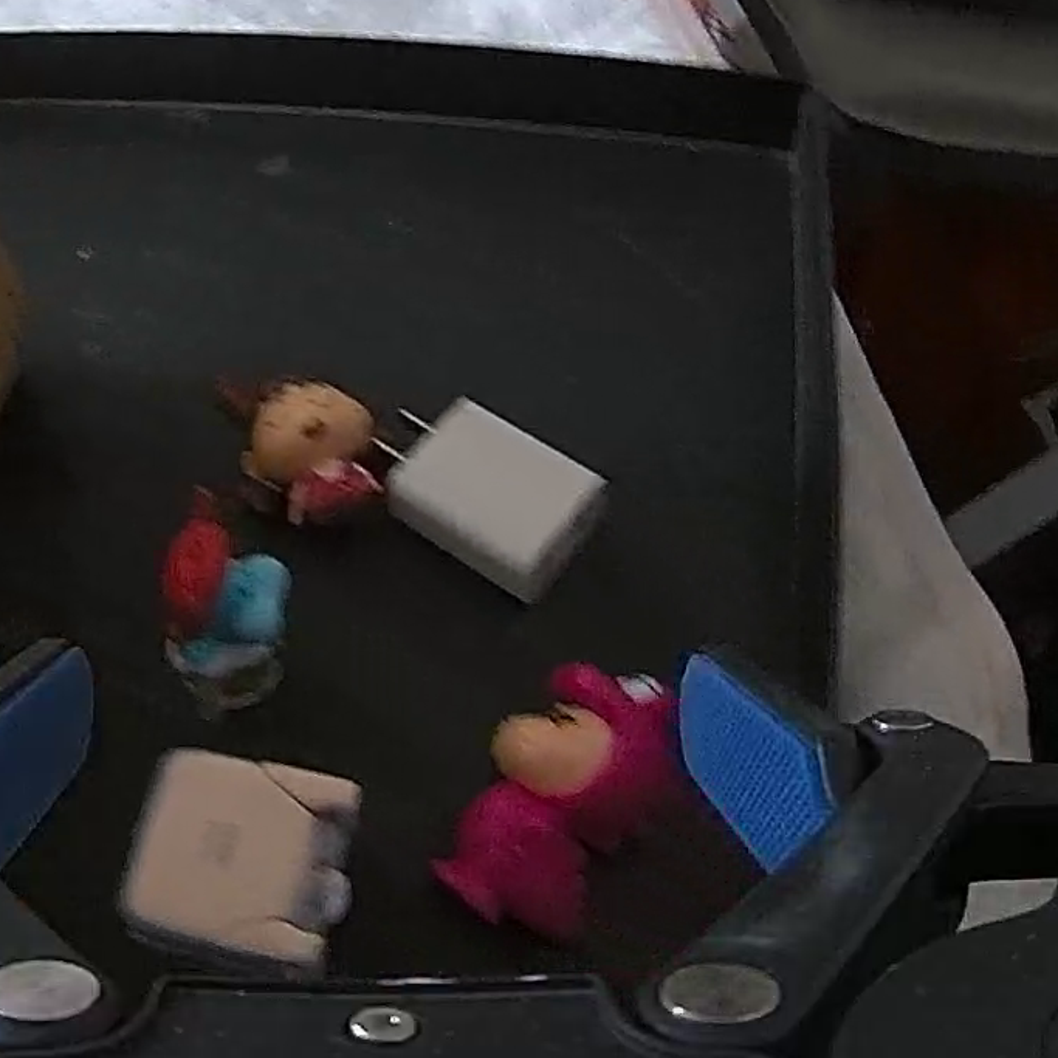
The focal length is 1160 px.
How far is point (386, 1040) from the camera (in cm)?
5.4
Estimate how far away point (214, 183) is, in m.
0.407
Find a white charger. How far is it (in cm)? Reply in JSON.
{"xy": [499, 502], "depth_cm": 29.1}
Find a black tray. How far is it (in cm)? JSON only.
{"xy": [429, 199], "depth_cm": 39.1}
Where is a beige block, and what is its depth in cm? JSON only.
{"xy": [234, 854], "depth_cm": 21.7}
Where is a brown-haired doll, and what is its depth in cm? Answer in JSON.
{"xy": [304, 440], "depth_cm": 30.0}
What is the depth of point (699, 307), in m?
0.352
